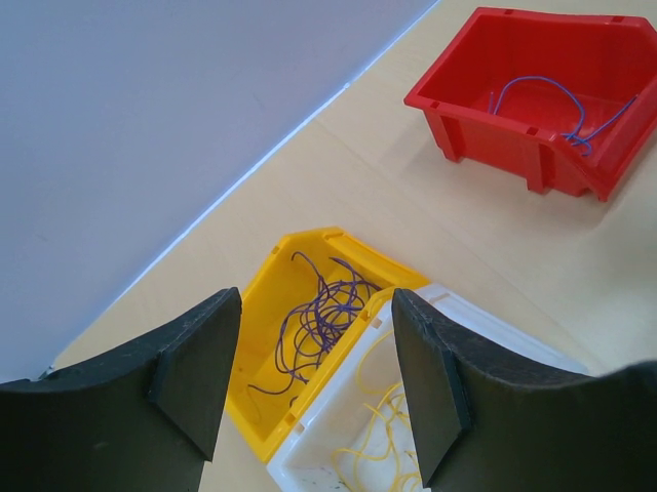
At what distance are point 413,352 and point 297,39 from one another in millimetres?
468

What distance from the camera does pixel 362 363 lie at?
0.28m

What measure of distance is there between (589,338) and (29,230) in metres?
0.57

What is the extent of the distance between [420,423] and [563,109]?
370mm

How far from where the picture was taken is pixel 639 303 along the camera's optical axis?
27.9 cm

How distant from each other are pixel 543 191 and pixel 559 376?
0.32m

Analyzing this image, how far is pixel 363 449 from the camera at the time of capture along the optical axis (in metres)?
0.32

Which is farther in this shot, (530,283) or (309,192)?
(309,192)

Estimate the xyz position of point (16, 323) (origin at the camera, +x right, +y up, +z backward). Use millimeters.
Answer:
(-418, -95, -528)

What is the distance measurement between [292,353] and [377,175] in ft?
0.69

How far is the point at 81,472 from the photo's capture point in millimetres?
62

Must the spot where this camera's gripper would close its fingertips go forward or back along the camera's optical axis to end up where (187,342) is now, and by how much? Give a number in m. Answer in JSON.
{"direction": "back", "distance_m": 0.051}

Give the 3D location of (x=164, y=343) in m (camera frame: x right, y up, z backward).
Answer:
(-0.039, -0.021, -0.092)

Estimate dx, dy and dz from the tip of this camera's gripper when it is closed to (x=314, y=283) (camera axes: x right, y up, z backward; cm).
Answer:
(-1.1, -1.5, -24.4)

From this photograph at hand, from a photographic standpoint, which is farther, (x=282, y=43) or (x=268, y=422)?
(x=282, y=43)

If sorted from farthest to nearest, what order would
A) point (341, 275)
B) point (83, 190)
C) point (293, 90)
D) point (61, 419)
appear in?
1. point (293, 90)
2. point (83, 190)
3. point (341, 275)
4. point (61, 419)

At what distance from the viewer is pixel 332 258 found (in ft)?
1.24

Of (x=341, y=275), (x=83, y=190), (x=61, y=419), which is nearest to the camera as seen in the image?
(x=61, y=419)

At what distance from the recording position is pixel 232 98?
0.49m

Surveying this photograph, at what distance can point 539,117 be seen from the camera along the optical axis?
1.242ft

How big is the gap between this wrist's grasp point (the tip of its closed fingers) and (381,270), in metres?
0.19

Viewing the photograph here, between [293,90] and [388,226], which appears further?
[293,90]

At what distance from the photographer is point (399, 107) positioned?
475 mm

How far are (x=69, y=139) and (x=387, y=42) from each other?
409 mm

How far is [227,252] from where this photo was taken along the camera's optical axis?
0.50m

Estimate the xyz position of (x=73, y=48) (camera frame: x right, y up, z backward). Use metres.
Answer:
(-0.247, 0.195, -0.381)

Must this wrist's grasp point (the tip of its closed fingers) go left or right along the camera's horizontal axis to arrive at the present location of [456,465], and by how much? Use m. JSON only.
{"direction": "right", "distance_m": 0.031}
